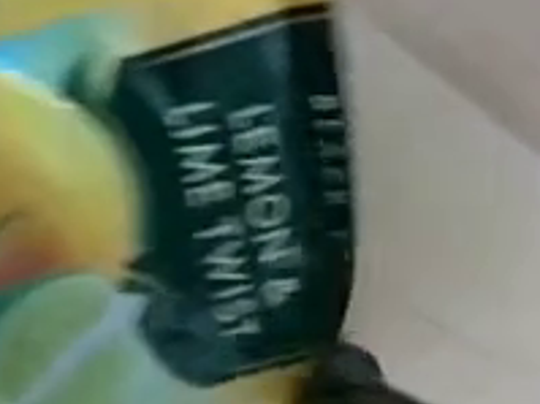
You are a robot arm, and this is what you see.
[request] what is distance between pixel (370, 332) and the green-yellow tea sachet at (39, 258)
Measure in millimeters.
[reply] roughly 44 millimeters
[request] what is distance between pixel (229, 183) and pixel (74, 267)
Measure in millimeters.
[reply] roughly 19 millimeters
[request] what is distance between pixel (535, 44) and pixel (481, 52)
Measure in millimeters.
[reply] roughly 6 millimeters
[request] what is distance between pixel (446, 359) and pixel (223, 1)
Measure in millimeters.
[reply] roughly 55 millimeters
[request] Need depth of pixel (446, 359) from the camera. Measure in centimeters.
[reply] roughly 11.8 centimeters
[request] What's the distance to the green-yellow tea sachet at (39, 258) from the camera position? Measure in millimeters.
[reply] roughly 92 millimeters
